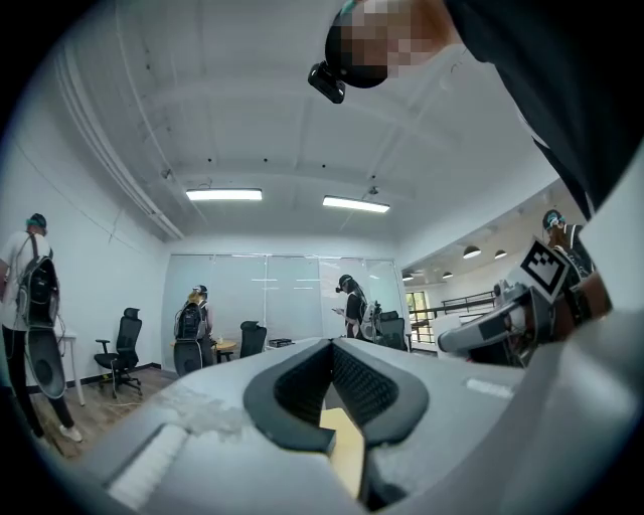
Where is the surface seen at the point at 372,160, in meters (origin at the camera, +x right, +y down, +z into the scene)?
(0.862, -1.842, 2.457)

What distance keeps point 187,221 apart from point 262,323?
2808mm

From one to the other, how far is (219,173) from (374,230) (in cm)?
365.3

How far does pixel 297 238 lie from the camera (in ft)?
10.582

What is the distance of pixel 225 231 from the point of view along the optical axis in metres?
2.858

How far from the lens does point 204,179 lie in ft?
6.951

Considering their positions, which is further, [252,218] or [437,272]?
[437,272]

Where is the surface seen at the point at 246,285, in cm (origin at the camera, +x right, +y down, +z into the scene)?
(-148.4, 47.4, 260.5)

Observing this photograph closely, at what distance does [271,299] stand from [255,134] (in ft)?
8.994

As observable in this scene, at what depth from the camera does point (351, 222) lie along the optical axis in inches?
147.61

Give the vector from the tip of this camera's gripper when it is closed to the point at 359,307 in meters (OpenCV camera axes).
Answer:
(0.347, 0.451, 1.436)

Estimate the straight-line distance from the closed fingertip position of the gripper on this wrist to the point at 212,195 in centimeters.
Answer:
254.4

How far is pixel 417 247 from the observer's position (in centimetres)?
310.0

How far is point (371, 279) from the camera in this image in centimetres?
331.4

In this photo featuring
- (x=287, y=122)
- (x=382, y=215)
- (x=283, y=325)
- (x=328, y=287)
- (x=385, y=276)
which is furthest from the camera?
(x=382, y=215)

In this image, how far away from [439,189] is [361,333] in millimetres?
3044

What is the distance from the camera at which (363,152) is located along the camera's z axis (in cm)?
230.3

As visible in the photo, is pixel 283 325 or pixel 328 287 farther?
pixel 328 287

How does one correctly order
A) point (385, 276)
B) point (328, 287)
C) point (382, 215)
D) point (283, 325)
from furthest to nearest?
1. point (382, 215)
2. point (385, 276)
3. point (328, 287)
4. point (283, 325)

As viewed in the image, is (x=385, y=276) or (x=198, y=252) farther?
(x=385, y=276)

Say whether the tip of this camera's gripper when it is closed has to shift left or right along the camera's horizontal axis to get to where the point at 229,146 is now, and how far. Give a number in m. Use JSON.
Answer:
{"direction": "left", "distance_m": 1.511}

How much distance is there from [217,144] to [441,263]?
600.9 centimetres

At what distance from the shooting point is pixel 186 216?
264.5 centimetres

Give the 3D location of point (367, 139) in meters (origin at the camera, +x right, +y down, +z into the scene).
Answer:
(0.684, -1.987, 2.072)

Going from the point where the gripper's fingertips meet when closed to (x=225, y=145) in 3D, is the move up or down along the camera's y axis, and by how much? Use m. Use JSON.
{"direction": "up", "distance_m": 1.839}

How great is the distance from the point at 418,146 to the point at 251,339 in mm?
4282

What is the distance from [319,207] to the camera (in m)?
3.353
